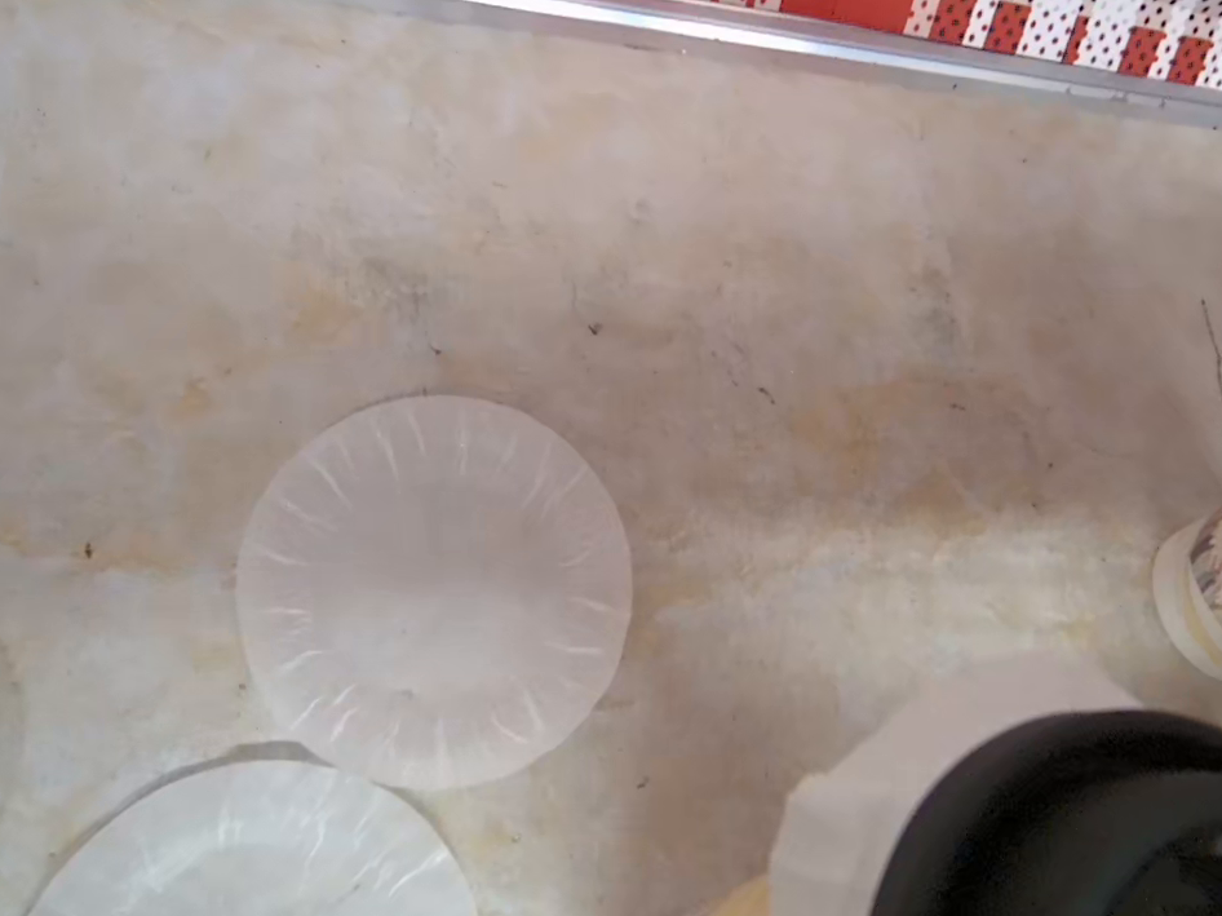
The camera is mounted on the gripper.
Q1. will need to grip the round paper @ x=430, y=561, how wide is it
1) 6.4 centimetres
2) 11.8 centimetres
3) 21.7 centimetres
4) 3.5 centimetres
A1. 2

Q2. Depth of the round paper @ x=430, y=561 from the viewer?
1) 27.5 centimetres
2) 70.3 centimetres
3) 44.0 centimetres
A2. 1

